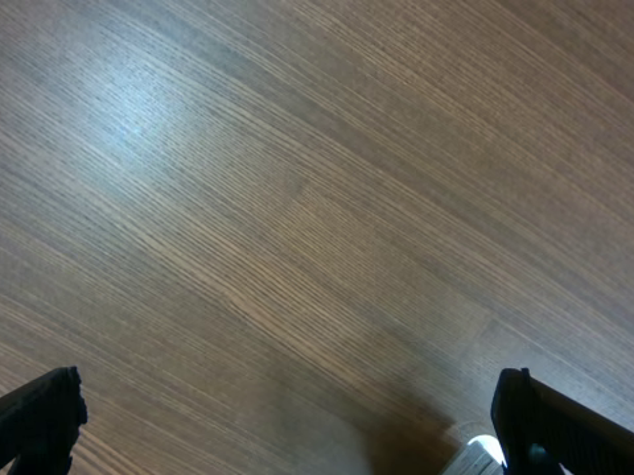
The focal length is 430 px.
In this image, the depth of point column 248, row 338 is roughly twenty-nine centimetres.
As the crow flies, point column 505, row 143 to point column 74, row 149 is twenty-nine centimetres.
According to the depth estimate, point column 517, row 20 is thirty-one centimetres from the camera.
